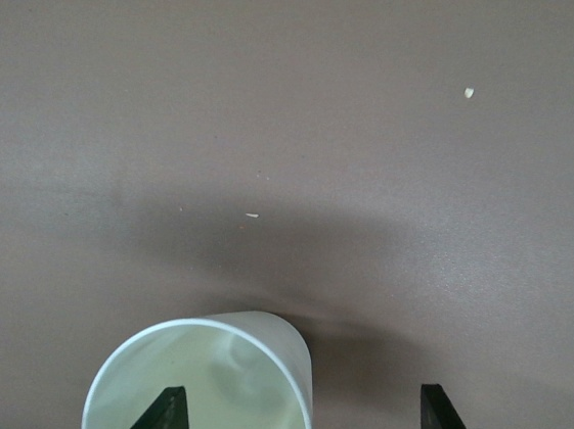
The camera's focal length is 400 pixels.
required lateral move for the white cup = left
the white cup distance from lens = 20.6 centimeters
